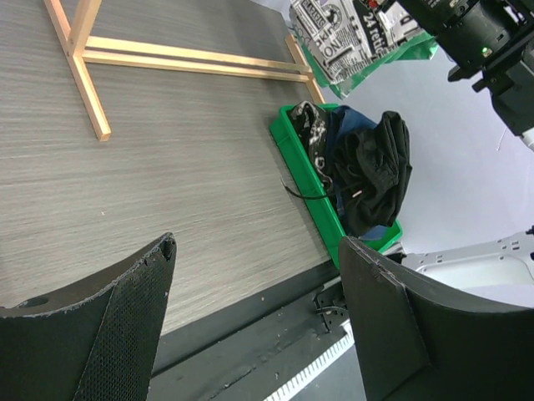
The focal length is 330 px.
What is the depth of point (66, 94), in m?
0.451
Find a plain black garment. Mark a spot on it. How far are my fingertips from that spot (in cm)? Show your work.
Where the fingertips would meet: pixel (260, 242), depth ≈ 14.9 cm
Plain black garment: pixel (379, 167), depth ≈ 62.5 cm
Forward = object depth - fingertip depth = 62.5 - 14.9 = 47.6 cm
Right of the fingertips ≈ 21.6 cm
Down from the fingertips ≈ -8.5 cm
Distance = √(forward² + right² + down²) = √(47.6² + 21.6² + (-8.5)²) = 53.0 cm
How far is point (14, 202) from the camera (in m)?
0.367
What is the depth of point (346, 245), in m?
0.138
